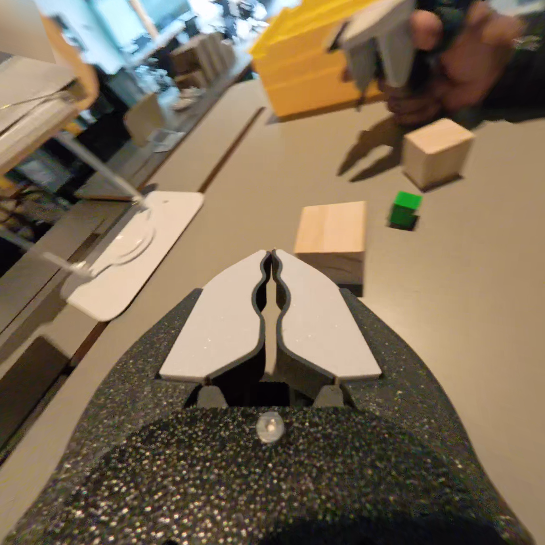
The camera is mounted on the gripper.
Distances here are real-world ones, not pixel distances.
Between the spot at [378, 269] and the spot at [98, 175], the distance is 2.356m.
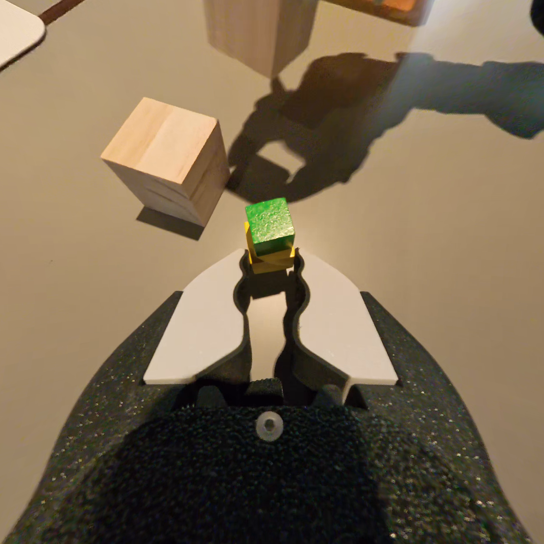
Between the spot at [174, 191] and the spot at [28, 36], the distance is 0.268m.
